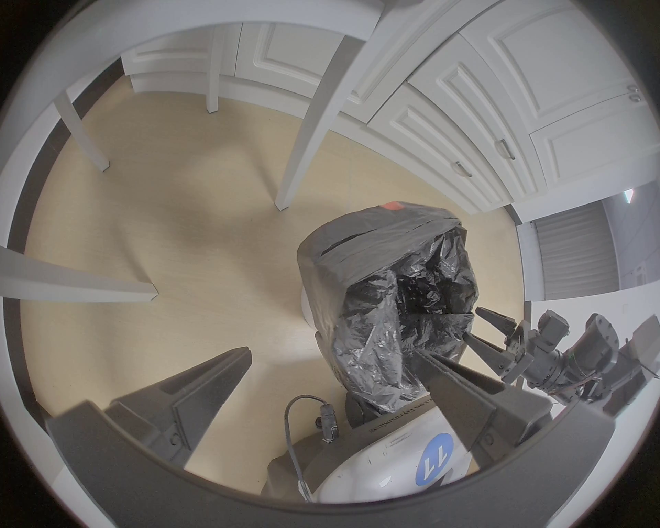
Pixel (x=170, y=308) is less than 200 mm from camera, true? Write 1 for yes and 0 for no. Answer: 0
What's the as-the-crow-flies distance from pixel (x=451, y=150) to pixel (x=220, y=175)? Answer: 700 mm
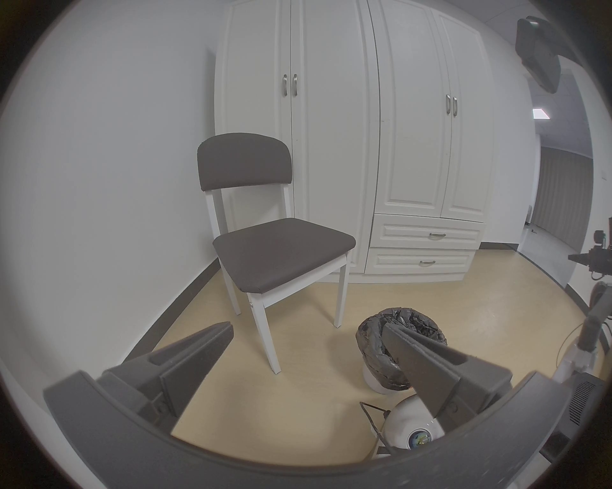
Pixel (x=210, y=258) is less than 2000 mm from camera, true? Write 1 for yes and 0 for no. Answer: 1
What's the as-the-crow-flies distance from pixel (x=179, y=329) to pixel (x=210, y=258)? Answer: 514 mm
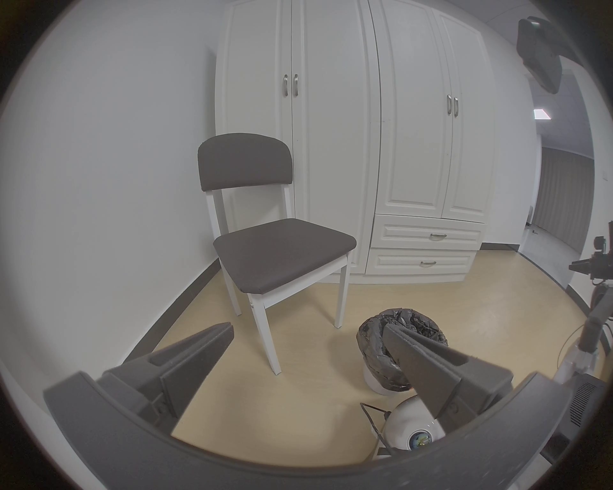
Pixel (x=238, y=231) is less than 400 mm from camera, true? Write 1 for yes and 0 for no. Answer: 0
What's the as-the-crow-flies distance from pixel (x=370, y=178) to pixel (x=228, y=258)? Answer: 686 mm
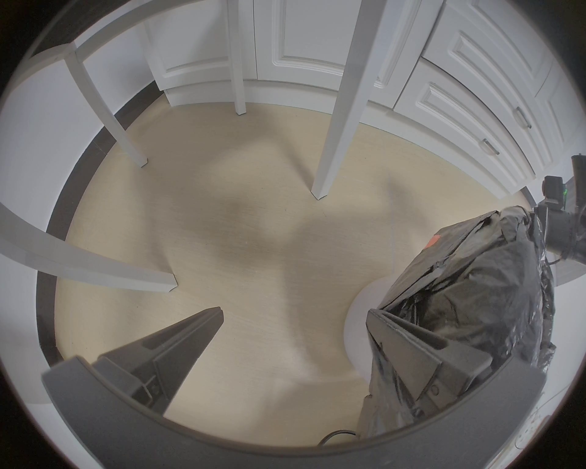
Pixel (x=252, y=303) is less than 120 mm from camera, true? Write 1 for yes and 0 for no. Answer: 0
What's the as-the-crow-flies distance from pixel (x=252, y=303) to pixel (x=256, y=220)? Answer: 145 mm
